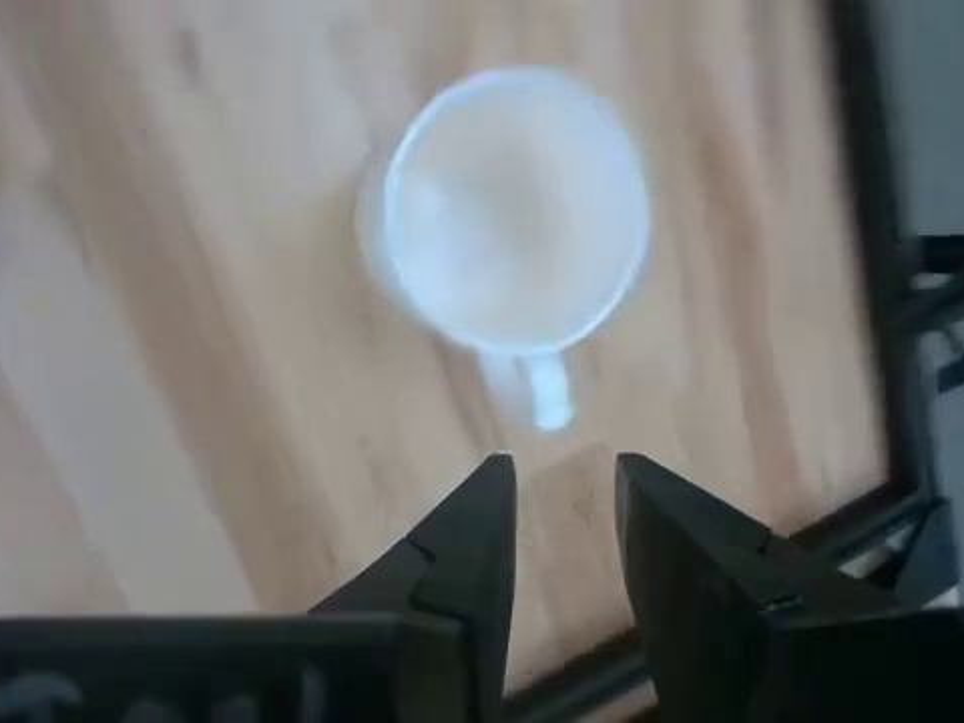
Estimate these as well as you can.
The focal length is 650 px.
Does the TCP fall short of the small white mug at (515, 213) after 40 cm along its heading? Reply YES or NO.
NO
